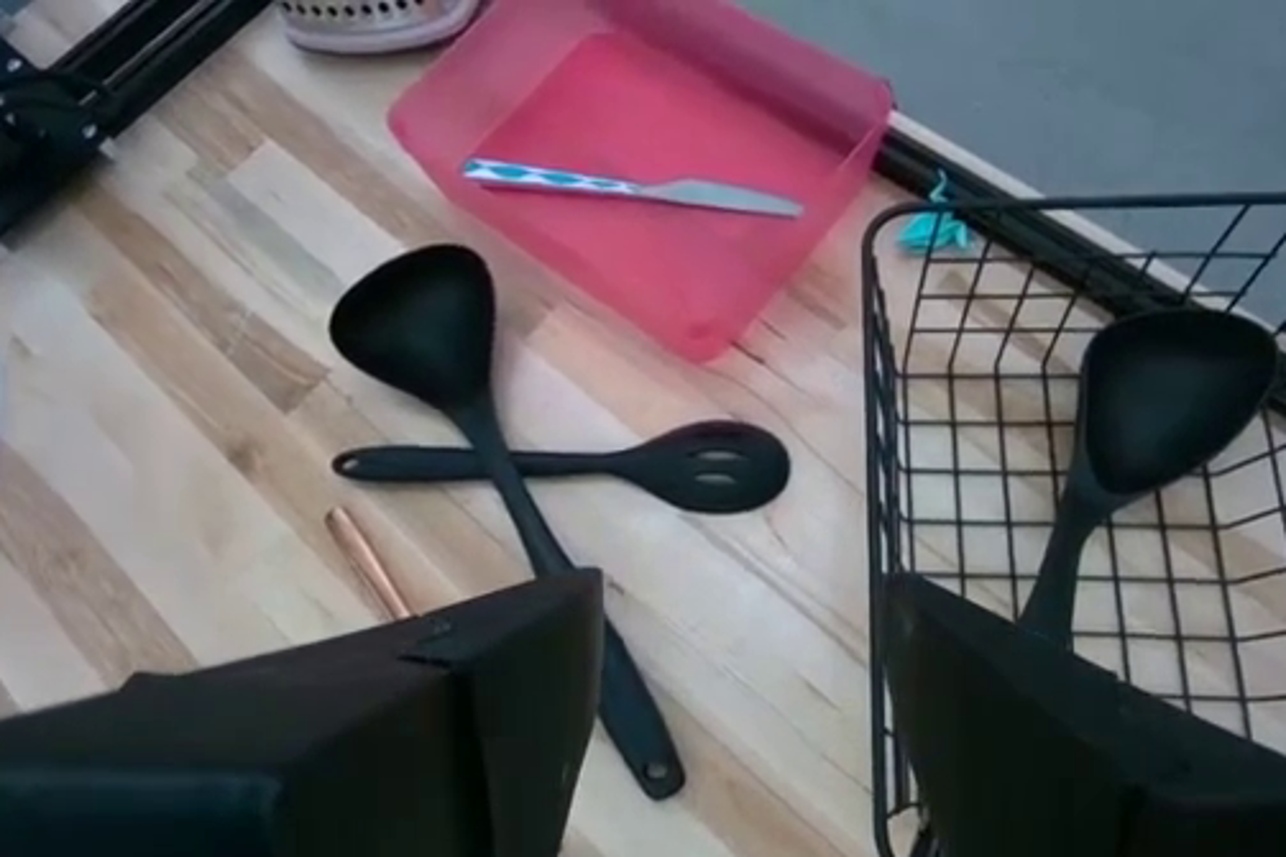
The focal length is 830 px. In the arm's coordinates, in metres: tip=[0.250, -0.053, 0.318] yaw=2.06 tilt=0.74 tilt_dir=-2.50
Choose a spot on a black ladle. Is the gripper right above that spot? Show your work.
Black ladle: at (1138, 420)
Spot straight below the gripper: (778, 741)
Gap right in the picture ~ 0.185 m
Gap up in the picture ~ 0.147 m
Picture right, in the arm's axes = (cos(yaw), sin(yaw)) = (cos(2.06), sin(2.06)) = (-0.470, 0.883)
Picture up, in the arm's axes = (-sin(yaw), cos(yaw)) = (-0.883, -0.470)
Move = gap right * picture right + gap up * picture up = 0.185 * (-0.470, 0.883) + 0.147 * (-0.883, -0.470) = (-0.217, 0.094) m
Goal = tip + move = (0.250, -0.053) + (-0.217, 0.094) = (0.033, 0.041) m
Distance to move = sqrt((-0.217)**2 + 0.094**2) = 0.236 m
Lined up (within 0.02 m)? 0.236 >= 0.02, so no
